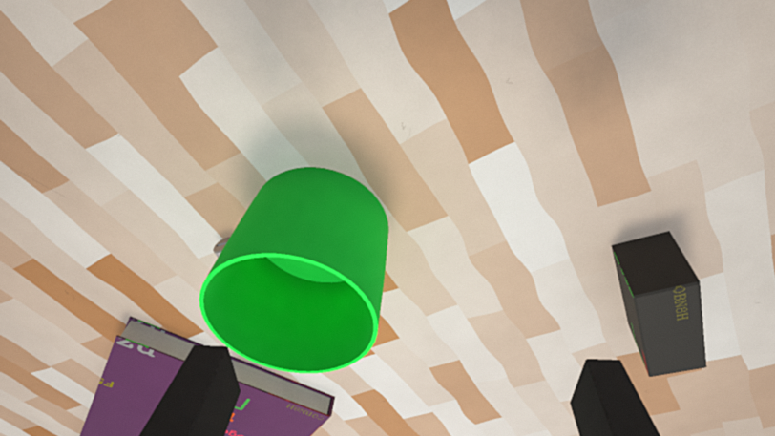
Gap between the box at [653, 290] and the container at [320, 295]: 10 cm
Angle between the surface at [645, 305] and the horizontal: 0°
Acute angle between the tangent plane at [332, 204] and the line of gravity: 2°
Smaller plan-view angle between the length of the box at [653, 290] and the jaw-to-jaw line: 66°
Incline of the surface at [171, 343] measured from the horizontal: 90°
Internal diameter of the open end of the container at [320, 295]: 6 cm
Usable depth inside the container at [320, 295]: 5 cm
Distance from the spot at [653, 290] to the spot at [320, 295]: 15 cm
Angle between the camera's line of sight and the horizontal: 52°
